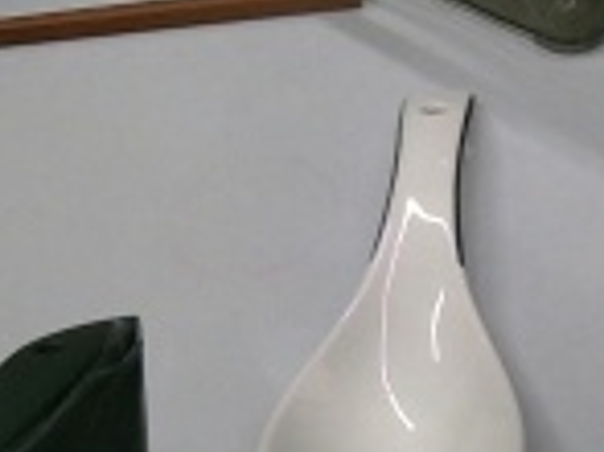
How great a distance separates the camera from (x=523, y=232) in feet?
0.62

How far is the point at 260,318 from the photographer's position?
0.18 meters

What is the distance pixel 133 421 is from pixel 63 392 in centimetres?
1.3

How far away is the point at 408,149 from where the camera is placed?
195 millimetres

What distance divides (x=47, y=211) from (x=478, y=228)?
102 mm

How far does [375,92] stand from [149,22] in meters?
0.08

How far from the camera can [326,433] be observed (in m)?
0.15

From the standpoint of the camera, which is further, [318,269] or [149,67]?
[149,67]

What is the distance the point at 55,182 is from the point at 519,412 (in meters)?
0.14

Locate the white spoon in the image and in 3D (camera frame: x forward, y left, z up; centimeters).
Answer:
(404, 400), at (15.4, -1.8, -3.1)

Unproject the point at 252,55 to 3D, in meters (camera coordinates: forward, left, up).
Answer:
(0.255, 0.013, 0.047)

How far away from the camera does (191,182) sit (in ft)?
0.72

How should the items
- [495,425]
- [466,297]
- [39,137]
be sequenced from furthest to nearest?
[39,137] → [466,297] → [495,425]

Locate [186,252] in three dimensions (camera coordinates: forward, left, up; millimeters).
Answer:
(202, 25, -6)

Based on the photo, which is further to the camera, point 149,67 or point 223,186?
point 149,67

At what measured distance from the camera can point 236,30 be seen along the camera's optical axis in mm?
265

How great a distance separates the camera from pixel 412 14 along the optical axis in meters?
0.26

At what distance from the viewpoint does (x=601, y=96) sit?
0.713 ft
